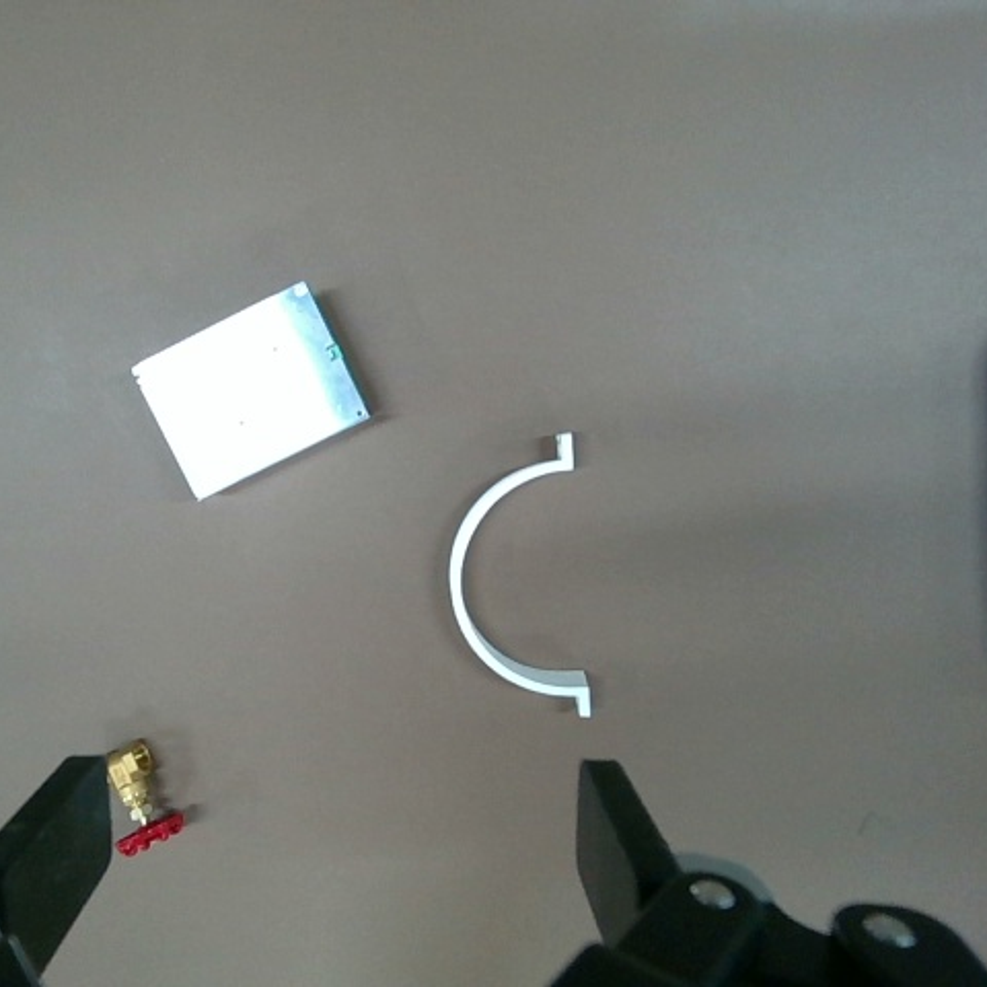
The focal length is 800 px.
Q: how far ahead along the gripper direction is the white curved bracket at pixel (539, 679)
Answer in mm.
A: 393 mm.
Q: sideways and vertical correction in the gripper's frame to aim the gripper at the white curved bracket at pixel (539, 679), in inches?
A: Right 4.5 in, down 3.9 in.
